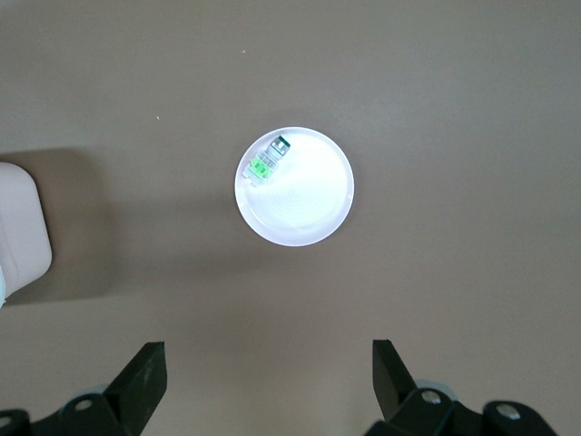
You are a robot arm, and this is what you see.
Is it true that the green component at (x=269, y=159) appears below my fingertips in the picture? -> No.
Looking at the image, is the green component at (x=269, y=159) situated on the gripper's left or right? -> Left.
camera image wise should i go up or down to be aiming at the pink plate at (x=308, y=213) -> Up.
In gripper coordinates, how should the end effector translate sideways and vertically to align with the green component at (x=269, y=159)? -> 2.1 cm left; 10.6 cm up.
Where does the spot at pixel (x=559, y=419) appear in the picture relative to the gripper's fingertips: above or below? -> Below.
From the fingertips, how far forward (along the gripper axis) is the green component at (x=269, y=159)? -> 37.6 cm.
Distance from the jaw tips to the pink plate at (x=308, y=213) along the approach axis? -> 40.7 cm.
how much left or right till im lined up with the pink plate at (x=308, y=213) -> 4.0 cm right.
